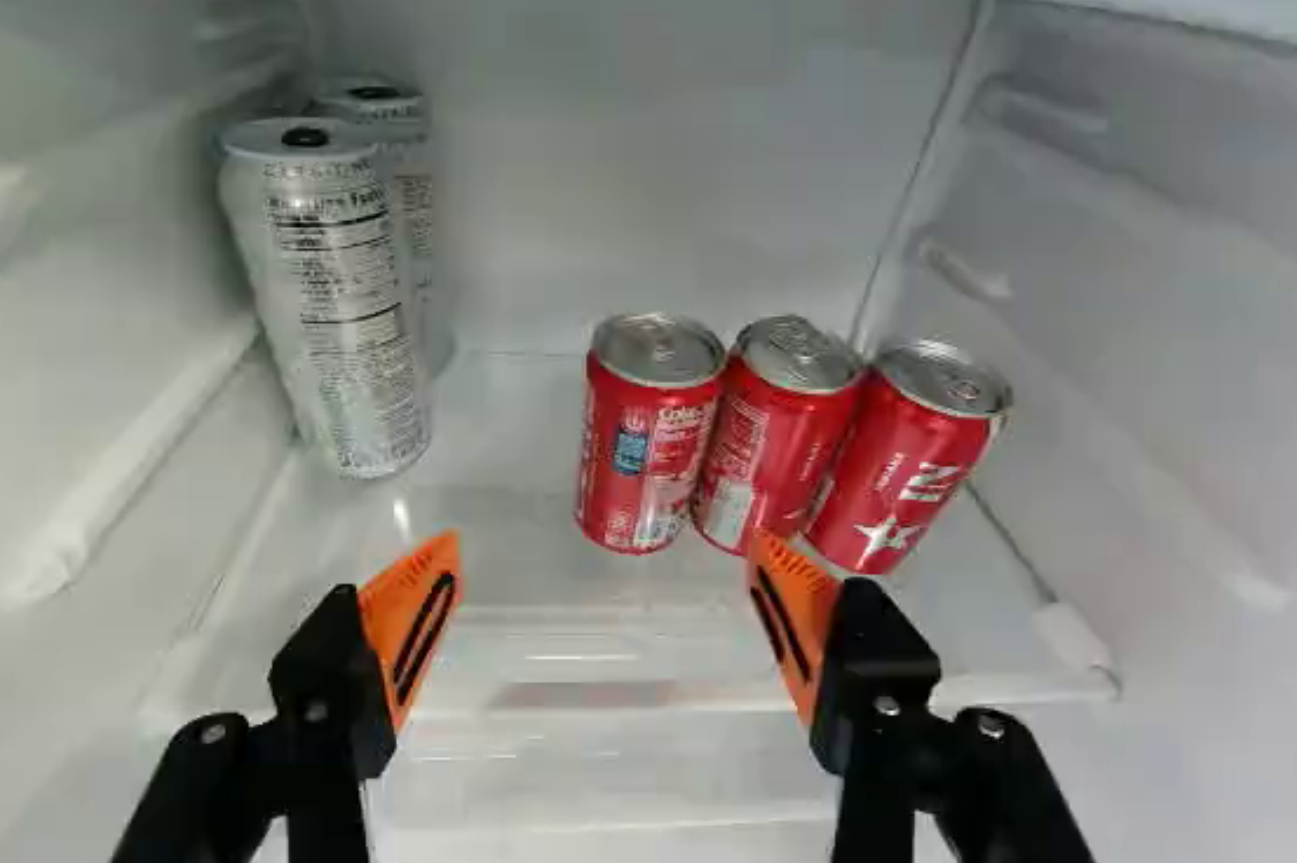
the silver can at x=303, y=188 span (inches): 6
the silver can at x=303, y=188 depth (from camera) (inches): 8
the red soda can at x=793, y=376 distance from the fridge at x=1007, y=113 (inches): 9
closer one (the red soda can at x=793, y=376, the fridge at x=1007, y=113): red soda can
